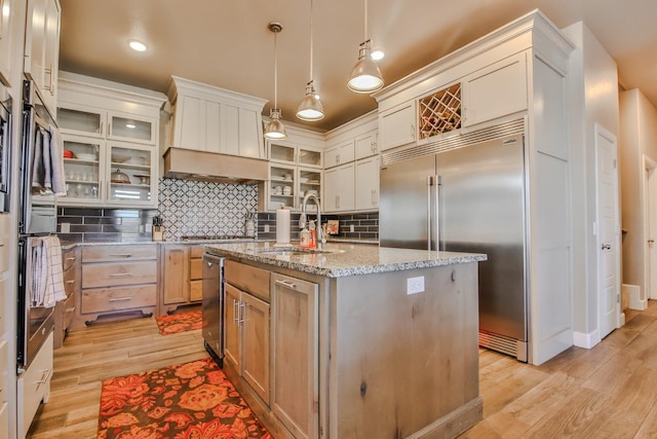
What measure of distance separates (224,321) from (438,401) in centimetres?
143

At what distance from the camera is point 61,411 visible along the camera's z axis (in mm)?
1845

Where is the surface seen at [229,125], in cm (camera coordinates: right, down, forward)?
(-130, -123, 432)

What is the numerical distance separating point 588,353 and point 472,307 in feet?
5.76

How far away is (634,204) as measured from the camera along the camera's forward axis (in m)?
4.12

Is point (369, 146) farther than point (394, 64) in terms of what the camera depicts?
Yes

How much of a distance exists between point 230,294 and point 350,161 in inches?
128

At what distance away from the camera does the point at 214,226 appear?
4691 millimetres

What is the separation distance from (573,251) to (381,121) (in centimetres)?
231

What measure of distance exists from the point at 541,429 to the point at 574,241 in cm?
186

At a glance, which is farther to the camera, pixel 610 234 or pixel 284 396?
pixel 610 234

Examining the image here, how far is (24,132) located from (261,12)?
1985mm

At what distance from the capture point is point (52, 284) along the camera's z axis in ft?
5.27

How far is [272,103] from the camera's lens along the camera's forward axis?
4.75 meters

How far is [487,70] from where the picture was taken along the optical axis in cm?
279

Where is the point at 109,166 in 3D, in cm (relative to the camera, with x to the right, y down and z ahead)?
(-248, -60, 372)

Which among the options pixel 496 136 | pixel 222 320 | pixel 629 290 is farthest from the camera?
pixel 629 290

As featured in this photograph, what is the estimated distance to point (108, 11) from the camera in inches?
107

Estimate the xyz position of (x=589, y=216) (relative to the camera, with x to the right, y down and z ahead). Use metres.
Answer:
(2.30, -0.03, 2.90)

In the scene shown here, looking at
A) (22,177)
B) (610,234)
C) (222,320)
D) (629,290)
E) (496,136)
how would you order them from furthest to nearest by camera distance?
(629,290), (610,234), (496,136), (222,320), (22,177)

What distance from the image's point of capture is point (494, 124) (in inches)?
108

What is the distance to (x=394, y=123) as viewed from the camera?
145 inches

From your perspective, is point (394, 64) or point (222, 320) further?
point (394, 64)
